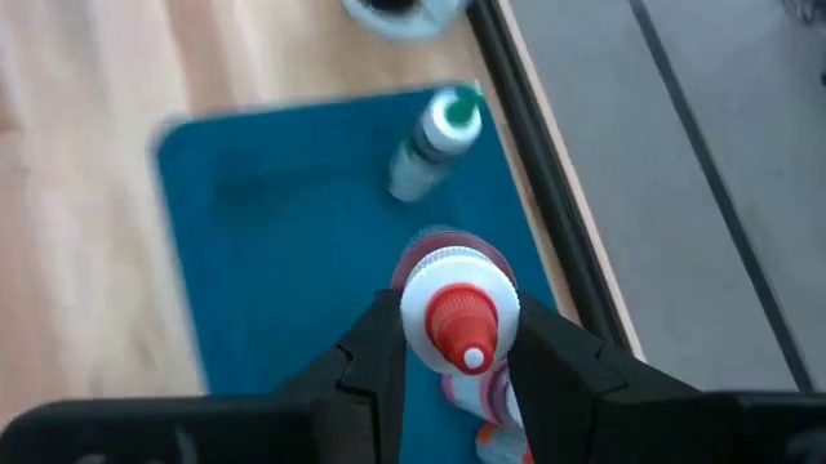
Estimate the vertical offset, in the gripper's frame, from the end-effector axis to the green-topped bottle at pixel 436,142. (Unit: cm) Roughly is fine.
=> Move the gripper 2 centimeters up.
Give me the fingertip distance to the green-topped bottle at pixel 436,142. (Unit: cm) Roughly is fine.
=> Estimated at 14 centimeters.
